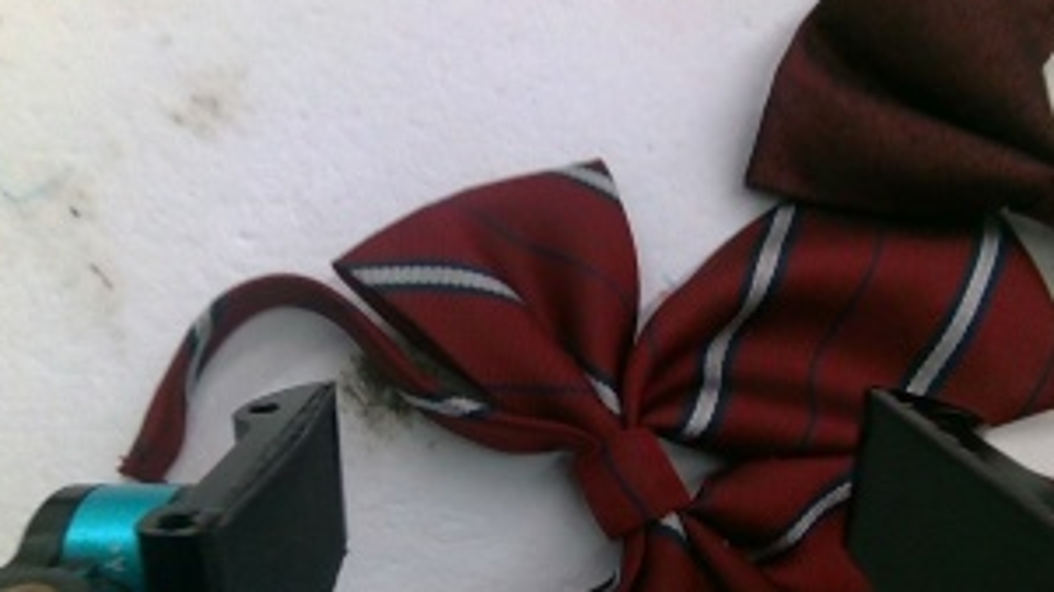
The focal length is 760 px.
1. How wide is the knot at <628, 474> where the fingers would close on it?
1.5 centimeters
